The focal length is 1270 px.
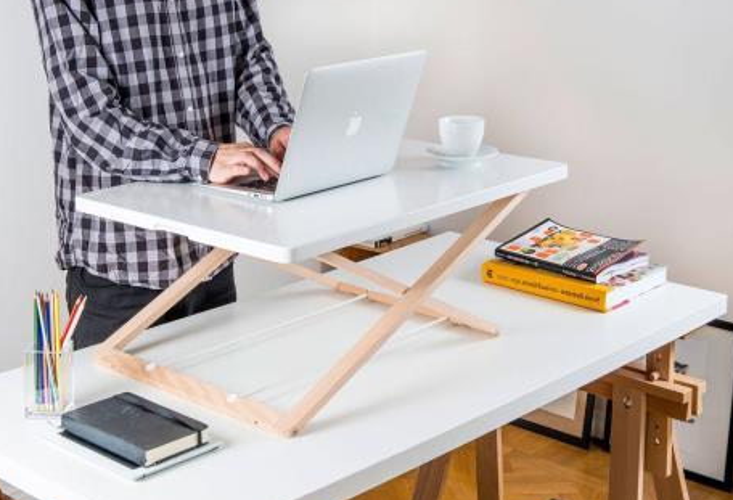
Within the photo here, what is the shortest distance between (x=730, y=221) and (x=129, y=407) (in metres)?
2.22

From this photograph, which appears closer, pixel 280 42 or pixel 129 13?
pixel 129 13

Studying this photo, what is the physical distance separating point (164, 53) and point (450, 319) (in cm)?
77

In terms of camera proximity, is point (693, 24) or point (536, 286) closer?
point (536, 286)

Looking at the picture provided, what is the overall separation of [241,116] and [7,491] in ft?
4.68

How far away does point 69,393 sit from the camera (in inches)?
76.7

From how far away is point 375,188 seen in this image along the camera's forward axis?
212 cm

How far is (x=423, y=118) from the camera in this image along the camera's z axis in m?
4.28

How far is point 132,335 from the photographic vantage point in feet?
7.10

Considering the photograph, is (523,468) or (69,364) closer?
(69,364)

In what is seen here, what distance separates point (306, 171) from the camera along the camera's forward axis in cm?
199

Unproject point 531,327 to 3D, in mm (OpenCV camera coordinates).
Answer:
(308, 144, 2391)

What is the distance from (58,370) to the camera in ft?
6.31

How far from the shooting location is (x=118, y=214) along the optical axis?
1.95m

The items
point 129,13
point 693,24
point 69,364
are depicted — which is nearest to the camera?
point 69,364

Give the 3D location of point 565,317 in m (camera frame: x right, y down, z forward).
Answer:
(0.38, 0.13, 2.44)

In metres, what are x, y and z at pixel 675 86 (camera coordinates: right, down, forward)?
(0.88, -0.47, 3.66)

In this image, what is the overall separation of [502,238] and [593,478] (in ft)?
2.64

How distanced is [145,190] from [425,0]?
7.47 ft

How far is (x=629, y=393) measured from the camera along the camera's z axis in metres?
2.49

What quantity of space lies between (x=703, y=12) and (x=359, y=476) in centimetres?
224

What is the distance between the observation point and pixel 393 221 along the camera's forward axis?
6.30 feet

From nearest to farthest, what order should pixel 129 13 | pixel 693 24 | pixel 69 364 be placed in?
pixel 69 364 → pixel 129 13 → pixel 693 24
